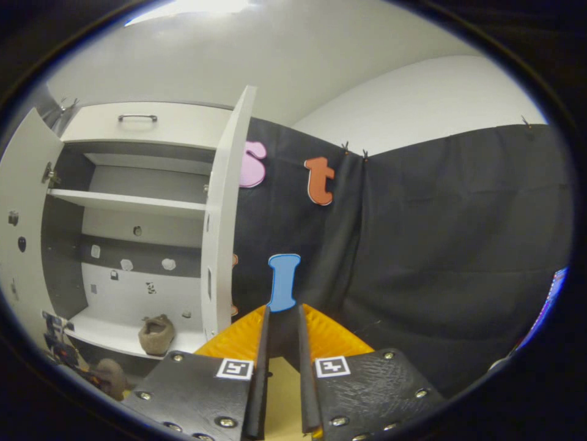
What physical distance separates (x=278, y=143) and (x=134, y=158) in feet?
2.157

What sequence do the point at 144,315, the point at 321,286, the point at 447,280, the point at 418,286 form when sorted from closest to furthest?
1. the point at 144,315
2. the point at 447,280
3. the point at 418,286
4. the point at 321,286

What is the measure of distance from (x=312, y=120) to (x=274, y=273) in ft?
7.357

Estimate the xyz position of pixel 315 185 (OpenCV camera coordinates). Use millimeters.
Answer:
(110, -195, 952)

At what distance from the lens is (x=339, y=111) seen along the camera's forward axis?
181.0 centimetres

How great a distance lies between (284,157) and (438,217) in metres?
0.781

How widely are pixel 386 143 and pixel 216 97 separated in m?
1.924

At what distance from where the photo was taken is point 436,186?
29.44 inches

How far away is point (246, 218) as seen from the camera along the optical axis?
0.764m

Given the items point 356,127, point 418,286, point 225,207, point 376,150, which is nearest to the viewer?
point 225,207

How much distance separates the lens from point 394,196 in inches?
37.30

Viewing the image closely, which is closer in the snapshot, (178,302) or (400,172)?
(178,302)

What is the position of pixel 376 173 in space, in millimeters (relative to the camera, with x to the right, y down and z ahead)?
(502, -320, 1092)

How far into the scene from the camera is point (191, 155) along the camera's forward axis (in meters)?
0.442

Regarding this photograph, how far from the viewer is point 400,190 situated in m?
0.925

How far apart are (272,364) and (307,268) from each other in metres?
0.569

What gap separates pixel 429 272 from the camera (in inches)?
26.59

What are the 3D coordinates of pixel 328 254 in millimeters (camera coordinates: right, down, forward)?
(166, 184, 923)

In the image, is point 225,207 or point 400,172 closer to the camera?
point 225,207

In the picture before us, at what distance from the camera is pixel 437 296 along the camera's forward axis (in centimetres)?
60.2

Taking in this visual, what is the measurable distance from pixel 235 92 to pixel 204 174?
1822 mm

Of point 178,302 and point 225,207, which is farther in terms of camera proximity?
point 178,302

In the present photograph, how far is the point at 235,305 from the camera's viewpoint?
686 mm
